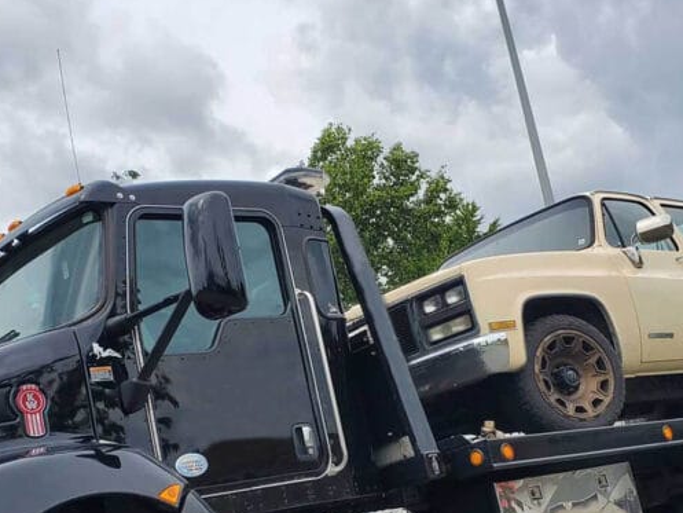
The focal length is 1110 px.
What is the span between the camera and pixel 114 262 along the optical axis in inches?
190

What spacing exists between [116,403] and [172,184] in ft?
3.76

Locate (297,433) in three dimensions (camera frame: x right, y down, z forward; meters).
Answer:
(-0.20, 0.82, 5.11)

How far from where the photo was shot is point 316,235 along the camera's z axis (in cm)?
563

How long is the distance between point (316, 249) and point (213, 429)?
1.19 meters

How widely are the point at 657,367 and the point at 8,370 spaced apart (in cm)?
417

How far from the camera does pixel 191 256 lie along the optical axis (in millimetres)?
4220

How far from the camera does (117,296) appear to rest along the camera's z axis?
4766 millimetres

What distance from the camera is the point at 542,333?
6.16m

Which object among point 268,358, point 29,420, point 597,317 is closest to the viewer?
point 29,420

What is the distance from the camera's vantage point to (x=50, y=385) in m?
4.44

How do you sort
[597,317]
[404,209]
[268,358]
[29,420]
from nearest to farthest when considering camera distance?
1. [29,420]
2. [268,358]
3. [597,317]
4. [404,209]

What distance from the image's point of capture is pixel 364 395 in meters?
5.60

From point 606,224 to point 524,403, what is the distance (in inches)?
70.6

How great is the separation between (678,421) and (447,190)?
24.7 meters

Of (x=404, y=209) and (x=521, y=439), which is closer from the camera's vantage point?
(x=521, y=439)

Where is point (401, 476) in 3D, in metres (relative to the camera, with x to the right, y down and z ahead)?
(0.29, 1.07, 5.34)

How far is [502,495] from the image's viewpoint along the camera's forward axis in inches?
219

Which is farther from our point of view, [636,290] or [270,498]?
[636,290]

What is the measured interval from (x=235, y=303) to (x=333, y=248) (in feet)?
6.66

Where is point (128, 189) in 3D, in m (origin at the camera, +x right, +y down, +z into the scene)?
(-0.96, -0.30, 5.07)

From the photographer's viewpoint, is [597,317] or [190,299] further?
[597,317]

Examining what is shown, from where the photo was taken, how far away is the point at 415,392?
5.46 m
